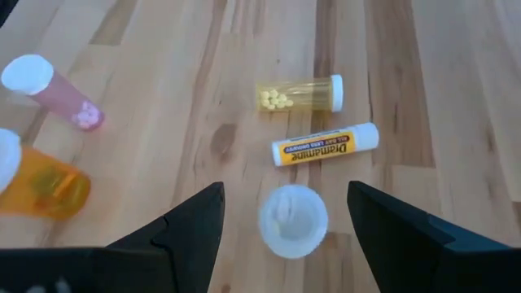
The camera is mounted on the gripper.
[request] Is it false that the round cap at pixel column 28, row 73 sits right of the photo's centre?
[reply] yes
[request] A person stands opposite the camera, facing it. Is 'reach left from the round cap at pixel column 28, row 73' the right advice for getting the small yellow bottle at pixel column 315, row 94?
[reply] yes
